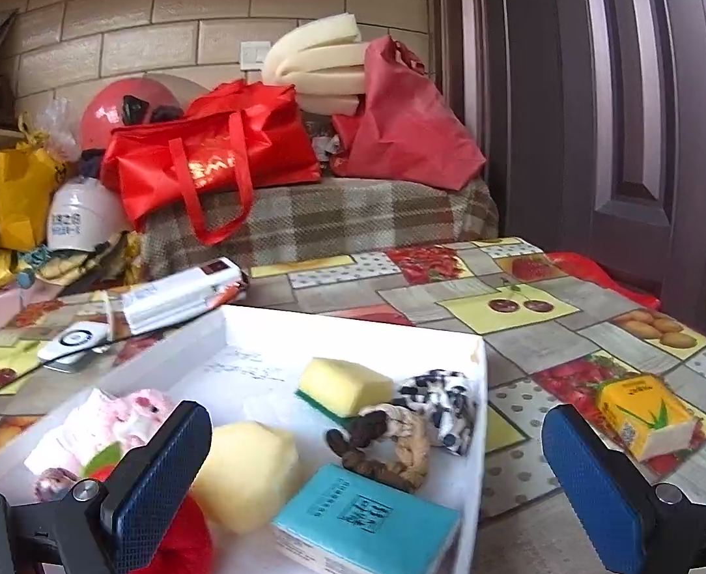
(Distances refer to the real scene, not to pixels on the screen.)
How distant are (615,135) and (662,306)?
385 mm

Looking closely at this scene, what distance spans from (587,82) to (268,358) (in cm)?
91.7

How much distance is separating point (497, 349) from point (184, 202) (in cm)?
58.1

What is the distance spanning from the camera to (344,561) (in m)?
0.137

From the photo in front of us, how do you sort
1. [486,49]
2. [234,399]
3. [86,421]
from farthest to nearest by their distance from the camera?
1. [486,49]
2. [234,399]
3. [86,421]

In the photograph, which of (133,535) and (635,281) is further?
(635,281)

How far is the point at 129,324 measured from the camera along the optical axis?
0.403m

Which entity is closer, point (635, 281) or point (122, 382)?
point (122, 382)

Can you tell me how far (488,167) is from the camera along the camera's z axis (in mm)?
900

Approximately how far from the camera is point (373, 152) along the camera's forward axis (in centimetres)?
77.7

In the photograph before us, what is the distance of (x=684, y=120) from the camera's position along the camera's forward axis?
51.7cm

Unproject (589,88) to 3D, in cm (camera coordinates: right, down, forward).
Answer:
(54.6, -47.3, 74.2)

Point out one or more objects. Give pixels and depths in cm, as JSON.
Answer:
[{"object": "pale yellow ball", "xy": [245, 472], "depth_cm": 17.0}, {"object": "white remote", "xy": [75, 339], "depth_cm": 36.4}, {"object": "teal tissue pack", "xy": [365, 531], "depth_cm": 14.9}, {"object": "yellow sponge", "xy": [342, 387], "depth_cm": 23.8}, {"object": "yellow tissue pack", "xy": [645, 414], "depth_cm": 20.9}, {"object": "pink plush", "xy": [121, 427], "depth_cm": 18.1}]

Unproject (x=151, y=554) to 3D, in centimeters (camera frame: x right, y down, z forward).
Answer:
(-4.6, 5.8, 6.6)

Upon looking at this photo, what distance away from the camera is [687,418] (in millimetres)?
193

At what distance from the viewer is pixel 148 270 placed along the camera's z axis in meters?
0.695

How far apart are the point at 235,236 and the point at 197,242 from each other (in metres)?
0.074

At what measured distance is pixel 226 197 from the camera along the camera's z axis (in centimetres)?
68.8
